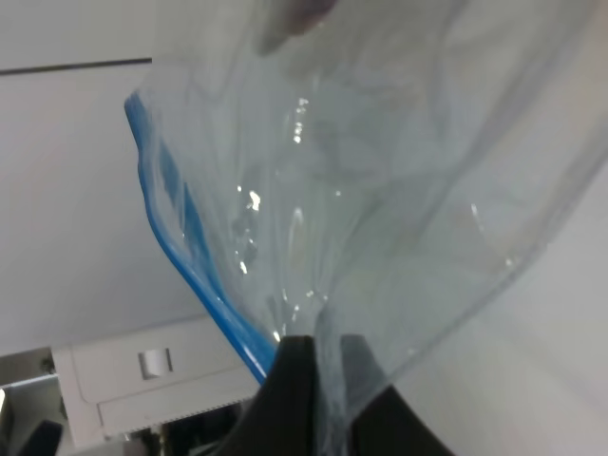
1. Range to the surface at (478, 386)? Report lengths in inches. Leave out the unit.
11.8
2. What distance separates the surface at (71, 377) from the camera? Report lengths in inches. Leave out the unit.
49.4
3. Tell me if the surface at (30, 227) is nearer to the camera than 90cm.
yes
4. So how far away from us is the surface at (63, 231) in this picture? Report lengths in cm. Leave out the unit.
67.5
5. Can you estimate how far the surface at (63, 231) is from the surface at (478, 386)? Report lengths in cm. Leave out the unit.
53.4
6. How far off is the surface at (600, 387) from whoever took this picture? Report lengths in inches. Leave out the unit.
8.5
